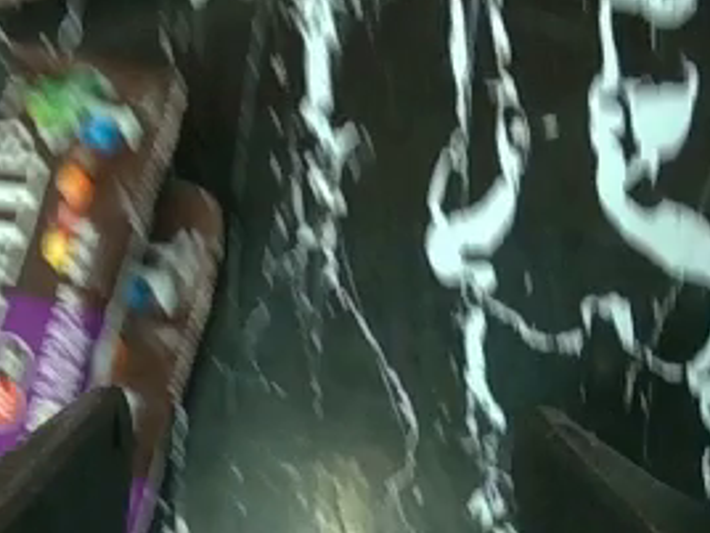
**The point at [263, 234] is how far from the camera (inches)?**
Around 10.0 inches.

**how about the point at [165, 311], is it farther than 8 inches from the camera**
Yep.

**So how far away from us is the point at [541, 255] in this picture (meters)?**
Around 0.230 meters.

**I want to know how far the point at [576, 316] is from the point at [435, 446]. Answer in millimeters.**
Roughly 42 millimeters.

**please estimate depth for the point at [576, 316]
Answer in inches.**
Depth: 8.9 inches.

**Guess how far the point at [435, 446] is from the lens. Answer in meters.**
The point at [435, 446] sits about 0.232 meters away.

